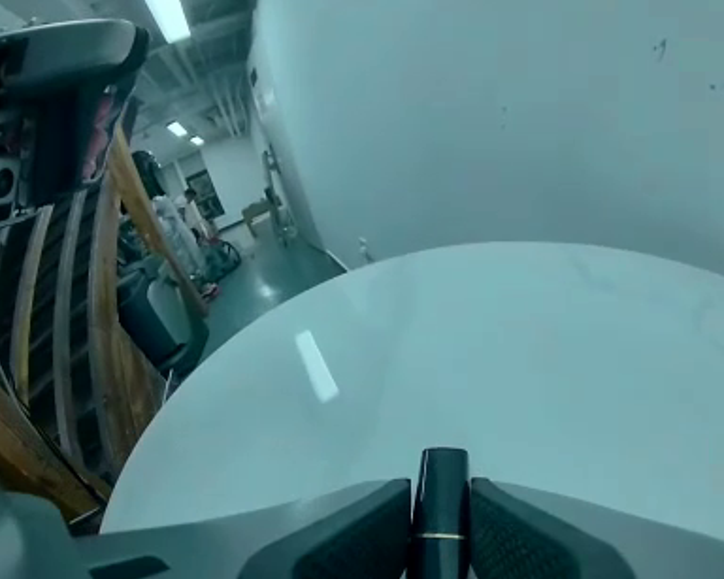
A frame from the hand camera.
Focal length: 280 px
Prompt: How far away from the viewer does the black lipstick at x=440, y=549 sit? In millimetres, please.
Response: 76 mm

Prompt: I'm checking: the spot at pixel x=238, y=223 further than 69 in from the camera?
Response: yes

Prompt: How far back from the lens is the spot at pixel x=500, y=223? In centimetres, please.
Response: 49.3 cm

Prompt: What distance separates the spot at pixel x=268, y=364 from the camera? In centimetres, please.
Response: 23.9 cm

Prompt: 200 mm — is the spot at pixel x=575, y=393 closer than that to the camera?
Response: yes

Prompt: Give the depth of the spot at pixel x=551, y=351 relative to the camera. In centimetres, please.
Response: 15.0 cm

